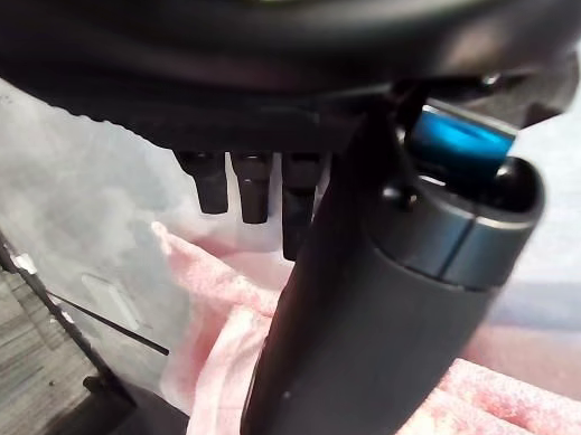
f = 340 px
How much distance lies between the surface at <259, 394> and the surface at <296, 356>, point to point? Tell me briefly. I'd say 2.4 cm.
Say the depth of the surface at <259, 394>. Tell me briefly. 8.7 cm.
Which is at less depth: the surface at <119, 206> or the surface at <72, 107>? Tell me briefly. It's the surface at <72, 107>.
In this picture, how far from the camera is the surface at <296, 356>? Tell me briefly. Roughly 7.2 cm from the viewpoint.
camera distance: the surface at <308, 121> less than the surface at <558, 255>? Yep
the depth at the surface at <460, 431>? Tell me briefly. 13.4 cm.
